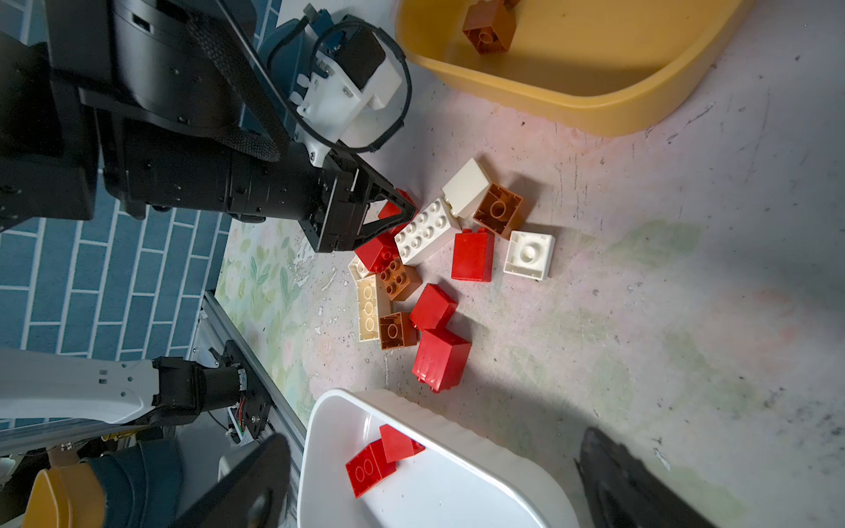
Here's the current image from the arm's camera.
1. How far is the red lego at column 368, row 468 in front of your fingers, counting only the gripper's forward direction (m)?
0.119 m
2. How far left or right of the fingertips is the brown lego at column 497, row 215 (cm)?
right: 5.8 cm
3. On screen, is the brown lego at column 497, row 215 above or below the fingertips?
above
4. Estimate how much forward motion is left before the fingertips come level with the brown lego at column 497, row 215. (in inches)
7.0 in
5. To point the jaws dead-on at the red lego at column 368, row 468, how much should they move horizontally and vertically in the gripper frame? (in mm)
left: 58 mm and down: 205 mm
